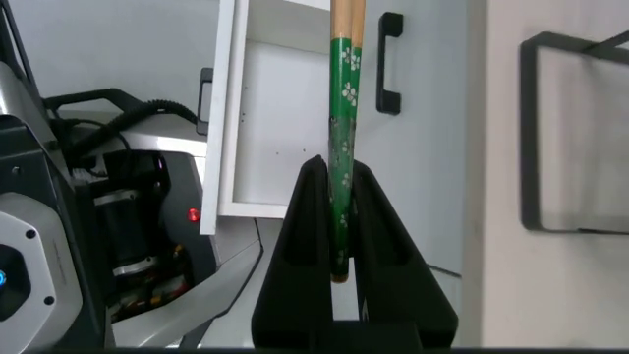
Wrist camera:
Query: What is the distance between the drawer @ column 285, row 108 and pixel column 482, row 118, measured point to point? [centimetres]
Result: About 42.7 cm
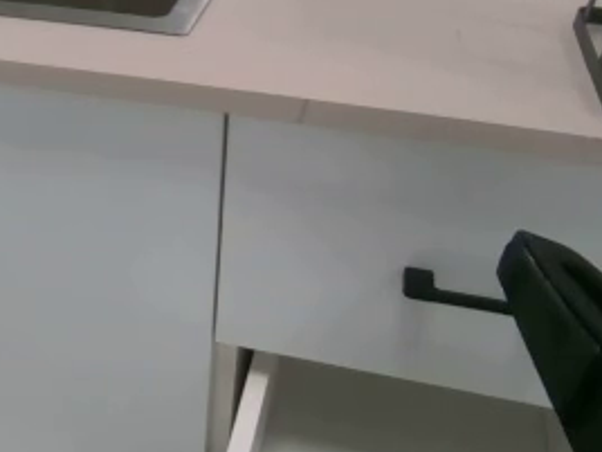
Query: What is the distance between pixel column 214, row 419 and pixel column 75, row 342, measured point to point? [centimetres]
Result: About 14.8 cm
